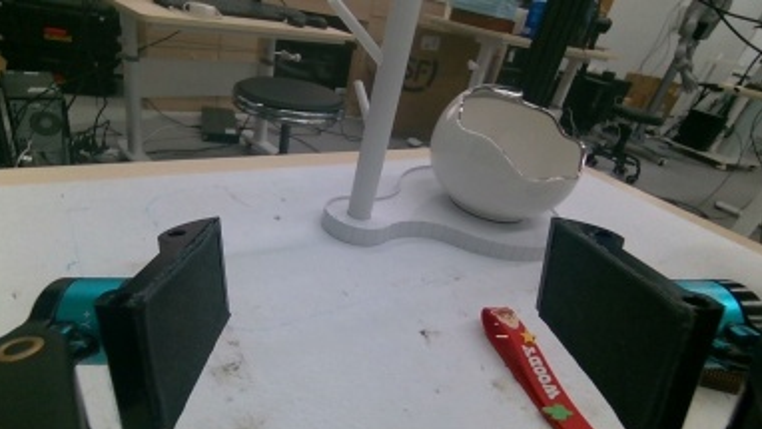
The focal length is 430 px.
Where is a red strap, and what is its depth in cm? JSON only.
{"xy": [511, 338], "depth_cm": 26.0}
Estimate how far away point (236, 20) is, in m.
1.510
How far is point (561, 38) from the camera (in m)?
1.243
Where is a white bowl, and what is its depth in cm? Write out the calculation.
Position in the image: (489, 144)
Edge pixels: (438, 121), (568, 195)
Size in pixels = √((568 − 438)² + (195 − 121)²) = 150 px
Physical size ≈ 12.7 cm
Distance = focal length × physical size / size in pixels = 430 × 12.7 / 150 = 36.4 cm
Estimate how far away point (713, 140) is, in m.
3.814
